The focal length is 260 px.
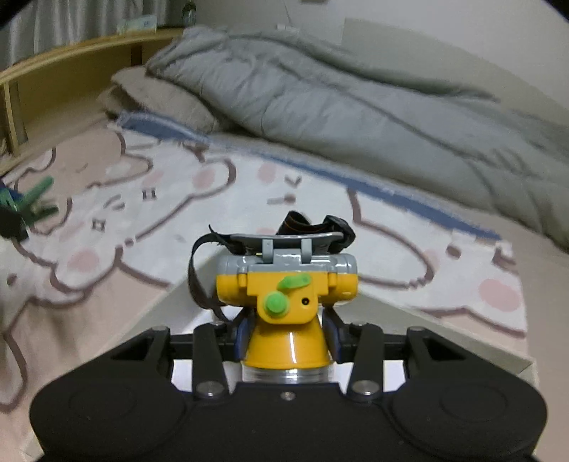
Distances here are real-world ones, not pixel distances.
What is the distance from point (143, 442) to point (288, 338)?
80 mm

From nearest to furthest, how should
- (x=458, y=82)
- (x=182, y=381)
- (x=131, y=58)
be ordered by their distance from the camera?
(x=182, y=381) → (x=458, y=82) → (x=131, y=58)

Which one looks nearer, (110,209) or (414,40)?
(110,209)

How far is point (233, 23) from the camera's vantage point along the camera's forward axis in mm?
892

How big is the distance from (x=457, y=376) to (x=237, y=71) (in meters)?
0.717

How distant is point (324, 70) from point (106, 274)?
0.713 metres

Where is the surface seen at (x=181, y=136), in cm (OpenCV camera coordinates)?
(-25.0, -25.6, 53.6)

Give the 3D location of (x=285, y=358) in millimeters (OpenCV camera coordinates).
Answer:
(-2, 47, 105)

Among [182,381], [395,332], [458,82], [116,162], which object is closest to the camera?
[182,381]

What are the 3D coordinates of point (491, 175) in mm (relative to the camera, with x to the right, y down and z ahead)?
(425, -151, 426)

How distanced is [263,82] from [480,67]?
2.635 feet

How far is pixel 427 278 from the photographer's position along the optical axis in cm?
29.2

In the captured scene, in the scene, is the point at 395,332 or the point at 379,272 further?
the point at 379,272

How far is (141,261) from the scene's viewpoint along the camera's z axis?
10.55 inches

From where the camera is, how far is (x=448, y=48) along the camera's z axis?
0.631 meters

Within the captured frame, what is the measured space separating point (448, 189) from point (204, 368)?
0.547m

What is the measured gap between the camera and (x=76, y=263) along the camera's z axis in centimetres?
24.7

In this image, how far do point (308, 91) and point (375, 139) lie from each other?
0.721ft

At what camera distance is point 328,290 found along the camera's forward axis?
116 mm

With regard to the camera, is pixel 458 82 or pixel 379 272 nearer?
pixel 379 272

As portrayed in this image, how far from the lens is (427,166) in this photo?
18.42 inches

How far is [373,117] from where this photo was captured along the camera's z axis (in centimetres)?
50.8

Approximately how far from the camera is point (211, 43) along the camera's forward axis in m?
0.543
